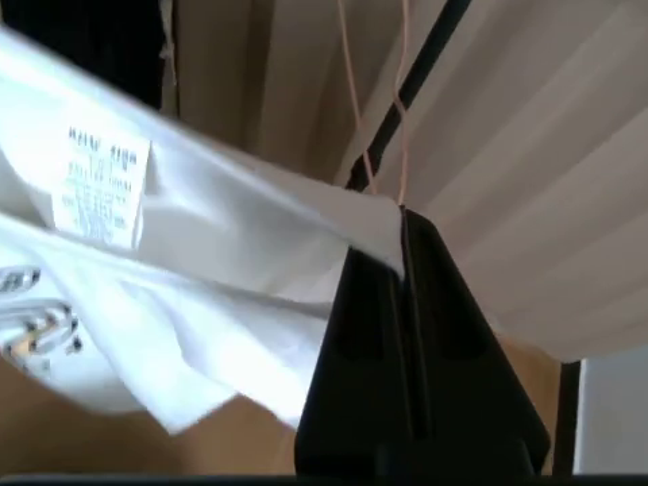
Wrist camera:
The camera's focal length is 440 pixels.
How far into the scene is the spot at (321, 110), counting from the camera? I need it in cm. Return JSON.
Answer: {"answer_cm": 88.3}
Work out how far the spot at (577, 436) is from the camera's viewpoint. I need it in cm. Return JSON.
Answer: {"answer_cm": 126.2}
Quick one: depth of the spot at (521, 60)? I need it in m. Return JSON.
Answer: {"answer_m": 0.638}
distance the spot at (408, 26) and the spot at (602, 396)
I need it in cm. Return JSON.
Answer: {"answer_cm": 120.8}
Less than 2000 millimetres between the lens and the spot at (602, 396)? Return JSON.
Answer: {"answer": true}
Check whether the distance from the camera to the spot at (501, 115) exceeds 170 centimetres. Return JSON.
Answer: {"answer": false}
